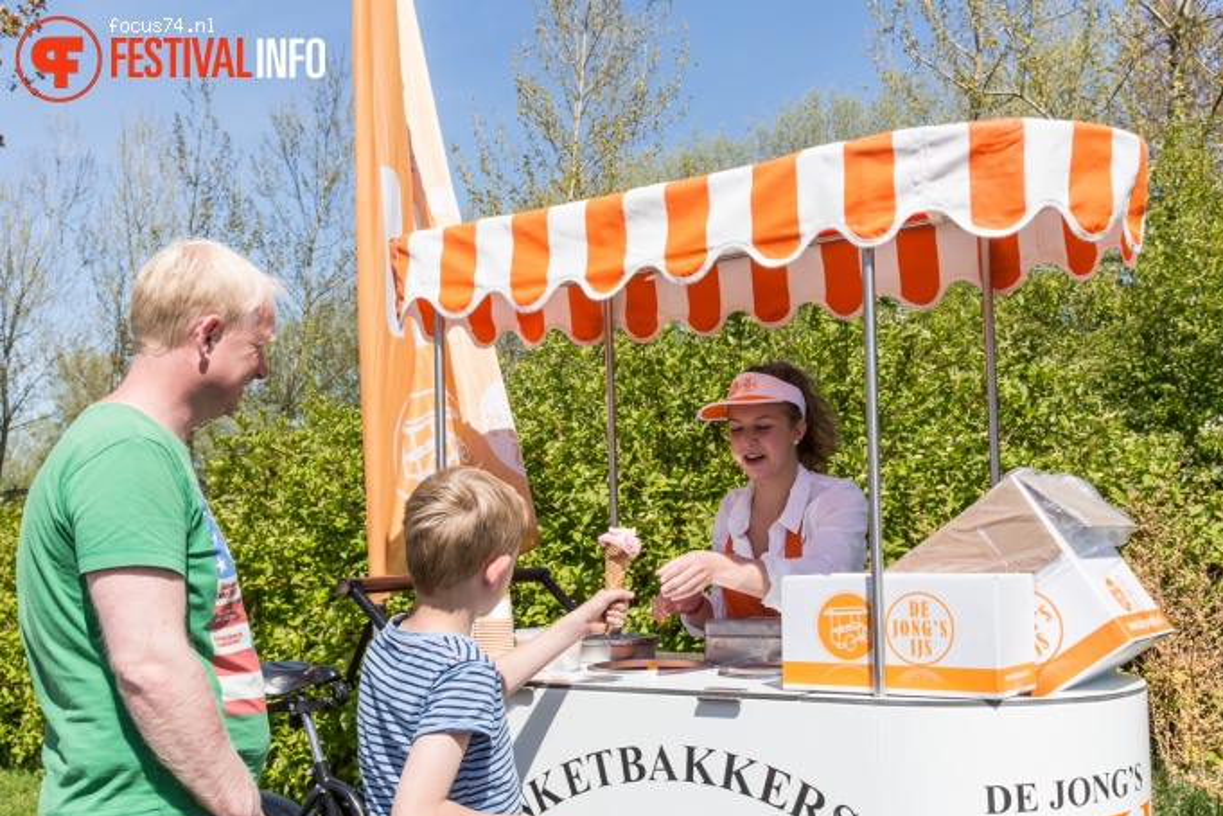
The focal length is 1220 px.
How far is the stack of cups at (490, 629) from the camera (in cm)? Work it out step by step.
Opposite edges: (504, 595), (504, 653)
True span ≈ 15.7 cm
Apparent span = 653 - 595 = 58 px
Distance from the camera = focal length × true span / apparent span = 1220 × 15.7 / 58 = 330.2 cm
